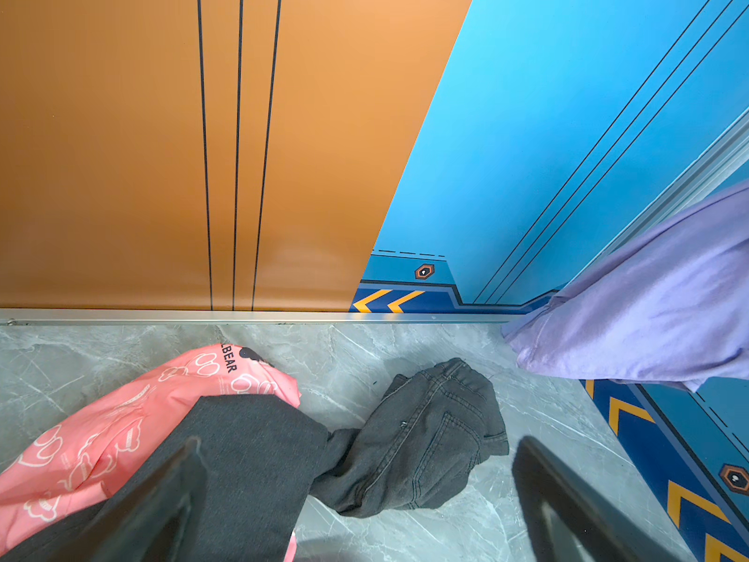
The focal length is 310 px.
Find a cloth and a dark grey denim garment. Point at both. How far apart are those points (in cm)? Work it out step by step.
Cloth: at (691, 307), depth ≈ 43.4 cm
Dark grey denim garment: at (432, 430), depth ≈ 45.7 cm
Difference across the image ≈ 39.1 cm
Depth difference = 45.7 - 43.4 = 2.3 cm
Distance = √(difference across the image² + depth difference²) = √(39.1² + 2.3²) = 39.2 cm
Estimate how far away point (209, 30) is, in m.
0.322
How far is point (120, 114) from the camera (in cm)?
35.5
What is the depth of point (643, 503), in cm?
60.0
